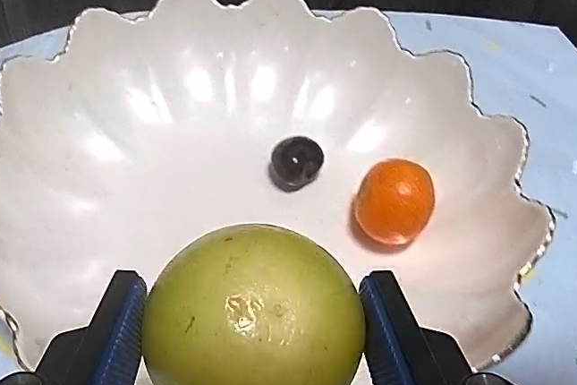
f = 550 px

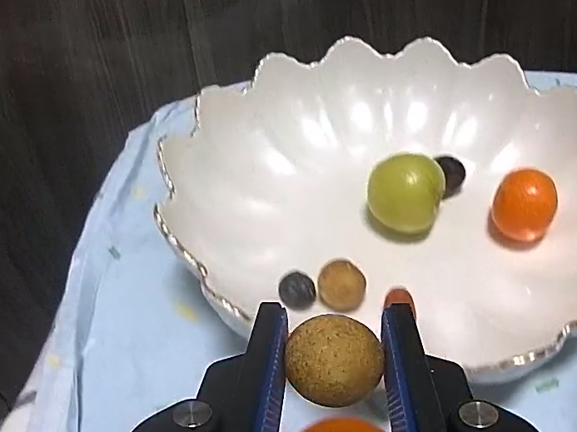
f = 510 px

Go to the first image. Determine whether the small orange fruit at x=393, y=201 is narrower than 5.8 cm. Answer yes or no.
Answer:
yes
